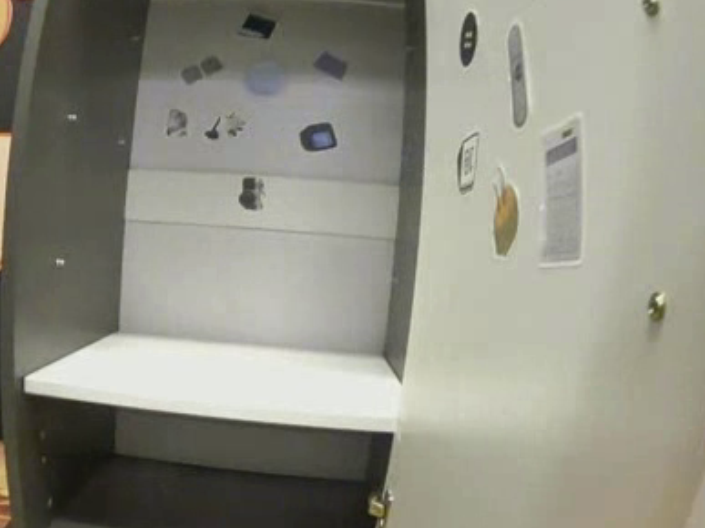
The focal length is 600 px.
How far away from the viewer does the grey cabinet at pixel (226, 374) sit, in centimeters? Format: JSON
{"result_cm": 55.4}

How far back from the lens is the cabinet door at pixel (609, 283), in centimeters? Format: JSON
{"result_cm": 16.6}

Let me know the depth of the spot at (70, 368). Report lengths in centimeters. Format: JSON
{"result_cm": 48.9}

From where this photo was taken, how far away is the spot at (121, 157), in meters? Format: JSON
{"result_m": 0.665}

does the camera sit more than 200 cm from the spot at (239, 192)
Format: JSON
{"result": false}

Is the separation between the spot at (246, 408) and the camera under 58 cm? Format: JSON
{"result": true}

